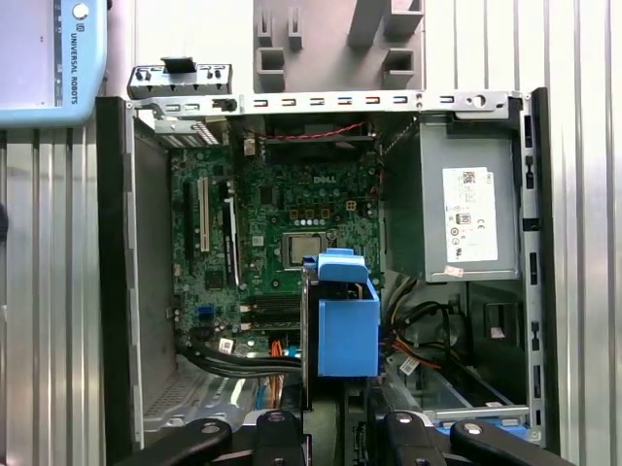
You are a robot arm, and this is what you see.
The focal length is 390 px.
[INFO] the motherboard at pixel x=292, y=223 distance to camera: 0.452 m
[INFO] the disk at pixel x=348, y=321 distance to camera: 0.123 m
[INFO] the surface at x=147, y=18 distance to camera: 0.468 m
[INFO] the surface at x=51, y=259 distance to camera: 0.463 m
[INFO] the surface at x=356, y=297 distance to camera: 0.128 m
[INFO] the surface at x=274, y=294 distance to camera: 0.449 m
